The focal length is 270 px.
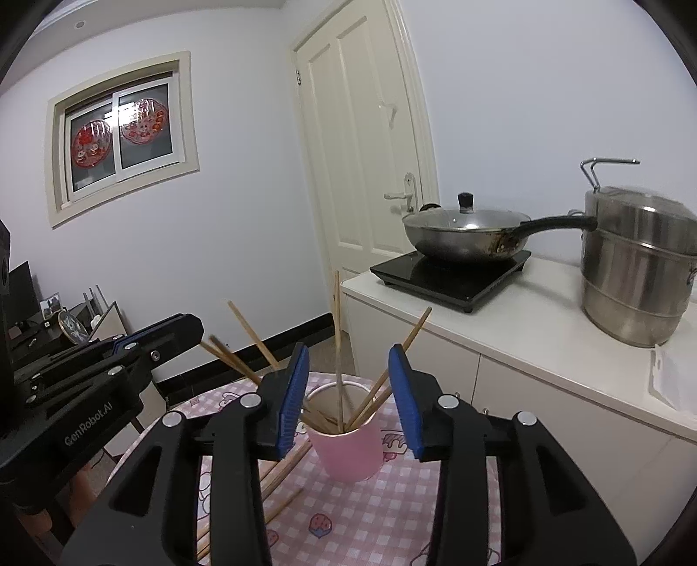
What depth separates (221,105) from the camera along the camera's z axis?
1.227 m

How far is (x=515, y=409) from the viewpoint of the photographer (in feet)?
1.097

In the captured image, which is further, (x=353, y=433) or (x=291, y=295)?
(x=291, y=295)

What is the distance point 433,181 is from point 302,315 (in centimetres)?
130.1

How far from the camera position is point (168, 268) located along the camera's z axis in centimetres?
131.2

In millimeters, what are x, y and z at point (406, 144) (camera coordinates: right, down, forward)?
(231, -542, 931)

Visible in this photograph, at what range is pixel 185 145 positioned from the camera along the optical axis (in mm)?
1194

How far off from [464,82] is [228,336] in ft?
5.896

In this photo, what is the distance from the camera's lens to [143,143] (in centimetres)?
110.0

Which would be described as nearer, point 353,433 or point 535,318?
point 353,433

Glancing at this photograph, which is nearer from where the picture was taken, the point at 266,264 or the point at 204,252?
the point at 204,252

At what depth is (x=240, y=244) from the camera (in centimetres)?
152.3

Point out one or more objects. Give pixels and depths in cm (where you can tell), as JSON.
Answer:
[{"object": "lidded wok", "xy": [462, 235], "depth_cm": 47.6}, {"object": "shut door", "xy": [366, 144], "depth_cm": 111.2}, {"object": "black induction hob", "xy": [453, 274], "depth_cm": 53.8}, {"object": "pink checked tablecloth", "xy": [392, 514], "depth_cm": 21.1}, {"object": "steel steamer pot", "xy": [636, 261]}, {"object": "white counter", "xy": [501, 331], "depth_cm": 38.8}]

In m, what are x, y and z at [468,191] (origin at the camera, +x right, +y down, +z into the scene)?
(0.407, -0.309, 0.796)

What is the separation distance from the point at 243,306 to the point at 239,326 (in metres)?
0.137

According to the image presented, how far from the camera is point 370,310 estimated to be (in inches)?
23.74

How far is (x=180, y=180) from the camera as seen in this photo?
1.236 m

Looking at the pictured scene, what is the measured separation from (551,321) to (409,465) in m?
0.343
